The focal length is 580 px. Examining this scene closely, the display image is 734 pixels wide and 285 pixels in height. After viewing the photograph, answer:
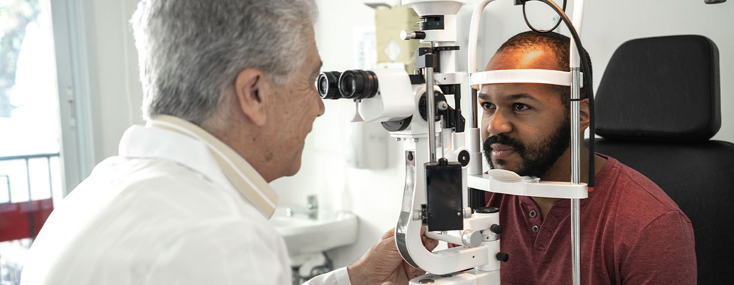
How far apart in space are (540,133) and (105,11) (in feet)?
9.51

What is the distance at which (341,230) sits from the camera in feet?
10.2

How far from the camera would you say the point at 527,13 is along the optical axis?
6.88 feet

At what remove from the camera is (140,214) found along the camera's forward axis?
0.65 m

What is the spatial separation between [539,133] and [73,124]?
2.95 metres

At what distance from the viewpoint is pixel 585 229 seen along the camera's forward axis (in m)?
1.23

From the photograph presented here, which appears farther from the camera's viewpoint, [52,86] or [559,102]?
[52,86]

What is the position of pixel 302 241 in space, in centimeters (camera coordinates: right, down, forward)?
(-33, 50, 295)

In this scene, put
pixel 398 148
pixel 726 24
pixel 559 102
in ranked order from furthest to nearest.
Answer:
pixel 398 148 > pixel 726 24 > pixel 559 102

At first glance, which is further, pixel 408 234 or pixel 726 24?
pixel 726 24

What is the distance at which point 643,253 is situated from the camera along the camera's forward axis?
3.67 ft

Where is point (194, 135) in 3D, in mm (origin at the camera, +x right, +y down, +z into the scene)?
(-238, -10, 794)

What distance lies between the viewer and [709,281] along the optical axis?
1.30 metres

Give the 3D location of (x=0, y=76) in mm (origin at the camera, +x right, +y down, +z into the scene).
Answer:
(-1975, -358, 3115)

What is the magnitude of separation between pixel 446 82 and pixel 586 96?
0.45m

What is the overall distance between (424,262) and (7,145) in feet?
9.81

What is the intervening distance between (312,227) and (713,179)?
200 centimetres

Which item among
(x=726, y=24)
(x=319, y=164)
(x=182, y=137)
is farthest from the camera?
(x=319, y=164)

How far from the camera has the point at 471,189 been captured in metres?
1.25

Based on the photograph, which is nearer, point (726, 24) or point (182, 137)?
point (182, 137)

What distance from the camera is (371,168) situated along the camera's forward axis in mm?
2945

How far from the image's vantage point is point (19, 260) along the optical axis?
3242mm

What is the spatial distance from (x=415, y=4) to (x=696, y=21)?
106 centimetres
